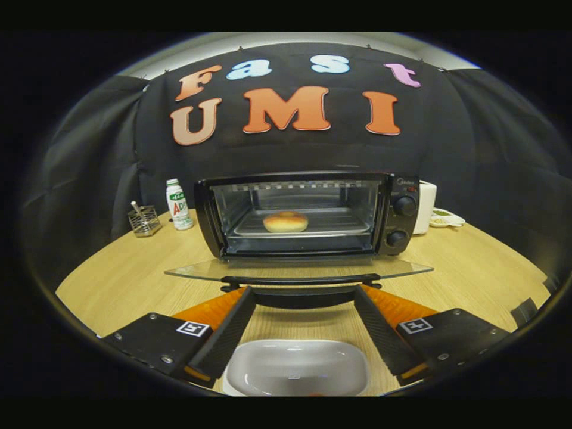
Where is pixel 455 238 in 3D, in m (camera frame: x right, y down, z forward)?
(0.468, 0.069, 0.383)

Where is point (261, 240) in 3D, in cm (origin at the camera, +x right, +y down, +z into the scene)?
(-4.3, 5.2, 33.9)

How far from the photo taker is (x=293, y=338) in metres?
0.188

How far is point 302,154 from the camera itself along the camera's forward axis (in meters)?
0.789

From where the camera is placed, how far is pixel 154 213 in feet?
1.866

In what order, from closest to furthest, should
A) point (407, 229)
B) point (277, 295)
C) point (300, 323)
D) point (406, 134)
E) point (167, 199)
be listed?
point (277, 295) → point (300, 323) → point (407, 229) → point (167, 199) → point (406, 134)

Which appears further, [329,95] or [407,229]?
[329,95]

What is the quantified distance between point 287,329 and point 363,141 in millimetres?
804

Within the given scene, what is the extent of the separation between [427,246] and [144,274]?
64.7 centimetres

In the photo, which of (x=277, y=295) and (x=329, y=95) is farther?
(x=329, y=95)

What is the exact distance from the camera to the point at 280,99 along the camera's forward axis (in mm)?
688

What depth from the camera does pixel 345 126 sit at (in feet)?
2.324

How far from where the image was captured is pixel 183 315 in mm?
91

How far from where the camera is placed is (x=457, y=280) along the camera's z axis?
0.225 m

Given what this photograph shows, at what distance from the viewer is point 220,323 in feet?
0.288

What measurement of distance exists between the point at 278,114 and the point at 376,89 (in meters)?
0.452

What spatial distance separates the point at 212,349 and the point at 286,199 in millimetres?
462

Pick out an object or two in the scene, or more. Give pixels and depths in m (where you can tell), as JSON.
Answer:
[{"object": "black boxy toaster oven", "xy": [307, 214]}, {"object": "glossy white rounded-rectangle plate", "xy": [300, 367], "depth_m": 0.138}, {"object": "small white dish", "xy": [447, 218], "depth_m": 0.495}, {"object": "green cap", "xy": [172, 182], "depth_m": 0.524}, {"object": "white rounded container", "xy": [425, 205], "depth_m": 0.382}, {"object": "small wire-mesh holder", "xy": [144, 221]}]
